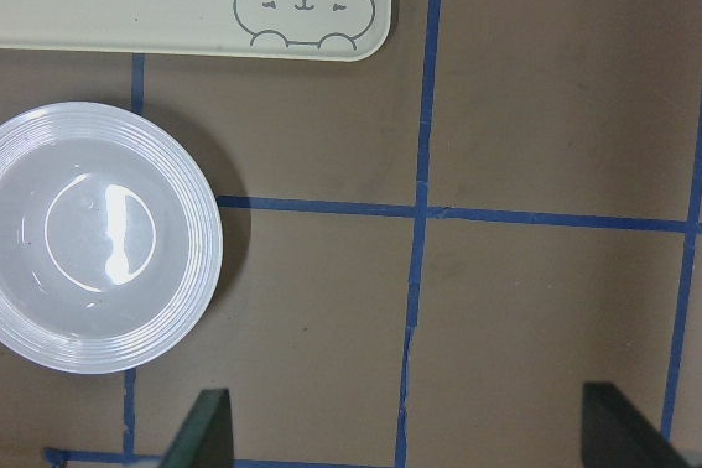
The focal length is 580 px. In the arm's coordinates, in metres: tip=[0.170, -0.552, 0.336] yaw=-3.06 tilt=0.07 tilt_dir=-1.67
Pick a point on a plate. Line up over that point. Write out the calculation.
Plate: pixel (92, 233)
Going straight down, the gripper lands at: (370, 241)
Gap right in the picture ~ -0.237 m
Gap up in the picture ~ 0.013 m
Picture right, in the arm's axes = (cos(yaw), sin(yaw)) = (cos(-3.06), sin(-3.06)) = (-0.997, -0.082)
Picture up, in the arm's axes = (-sin(yaw), cos(yaw)) = (0.082, -0.997)
Move = gap right * picture right + gap up * picture up = -0.237 * (-0.997, -0.082) + 0.013 * (0.082, -0.997) = (0.237, 0.006) m
Target = tip + move = (0.170, -0.552) + (0.237, 0.006) = (0.407, -0.546) m
Distance to move = sqrt(0.237**2 + 0.006**2) = 0.237 m
Lined up before moving (within 0.02 m)? 0.237 >= 0.02, so no
